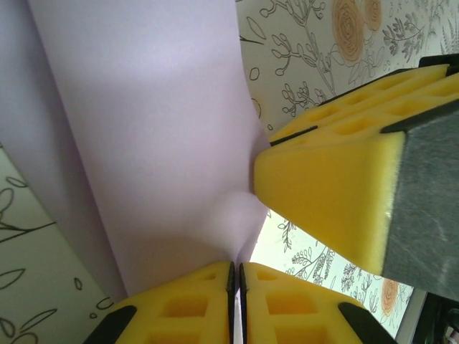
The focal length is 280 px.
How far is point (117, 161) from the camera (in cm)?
6.5
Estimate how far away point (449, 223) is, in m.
0.06
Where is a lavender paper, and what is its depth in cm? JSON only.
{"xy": [158, 129], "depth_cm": 6.8}
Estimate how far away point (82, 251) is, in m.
0.07
